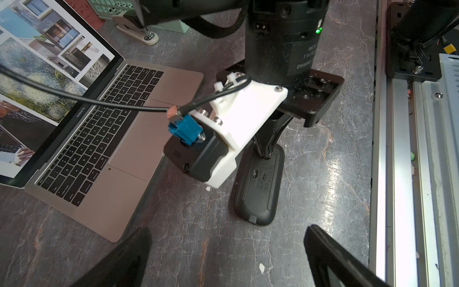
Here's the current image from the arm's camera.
required lateral move for the laptop near [99, 154]: left
the laptop near [99, 154] along-axis offset from the jaw tips: 184 mm
